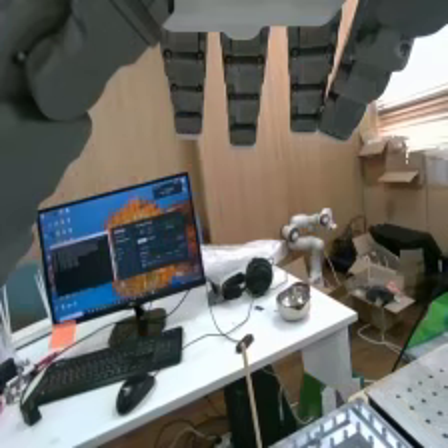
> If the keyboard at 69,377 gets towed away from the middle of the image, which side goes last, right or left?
right
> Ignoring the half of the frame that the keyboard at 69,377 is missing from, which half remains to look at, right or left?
left
